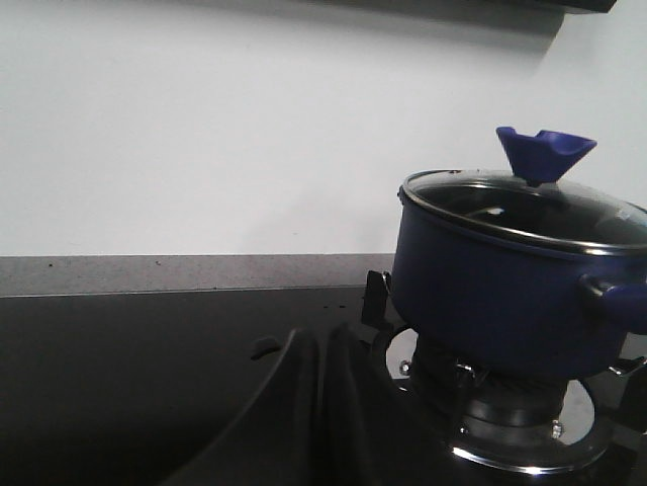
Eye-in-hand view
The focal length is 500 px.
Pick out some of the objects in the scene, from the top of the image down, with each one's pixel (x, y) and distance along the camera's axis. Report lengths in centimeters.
blue cooking pot: [529, 271]; 26.4 cm
black gas stove: [327, 386]; 10.4 cm

